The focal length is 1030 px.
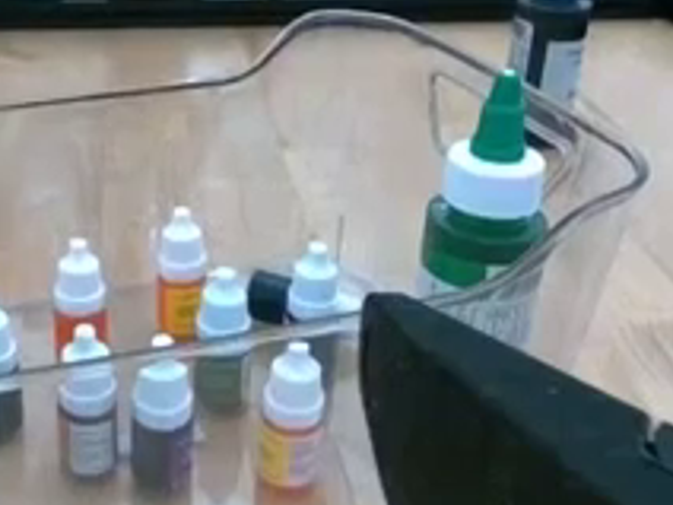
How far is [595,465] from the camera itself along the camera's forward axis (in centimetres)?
7.7

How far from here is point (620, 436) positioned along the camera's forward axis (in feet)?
0.268

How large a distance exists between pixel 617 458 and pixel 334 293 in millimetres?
294

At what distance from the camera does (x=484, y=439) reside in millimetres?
88

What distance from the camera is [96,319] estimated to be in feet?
1.149

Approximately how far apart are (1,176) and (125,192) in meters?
0.064

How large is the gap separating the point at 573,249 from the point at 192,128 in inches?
10.21

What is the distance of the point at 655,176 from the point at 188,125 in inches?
8.98

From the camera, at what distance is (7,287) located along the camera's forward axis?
414 millimetres

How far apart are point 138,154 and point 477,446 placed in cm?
44.3

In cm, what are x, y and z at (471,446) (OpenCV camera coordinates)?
(1.0, 1.5, 9.0)

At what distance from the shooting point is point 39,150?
512mm

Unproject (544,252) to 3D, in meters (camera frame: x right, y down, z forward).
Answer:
(0.053, -0.001, 0.302)

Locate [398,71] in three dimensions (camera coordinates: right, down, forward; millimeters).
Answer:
(22, -70, 413)

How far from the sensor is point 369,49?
1.370ft

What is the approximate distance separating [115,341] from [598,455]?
1.073 ft

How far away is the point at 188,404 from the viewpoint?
0.262m

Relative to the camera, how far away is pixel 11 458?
0.252 m
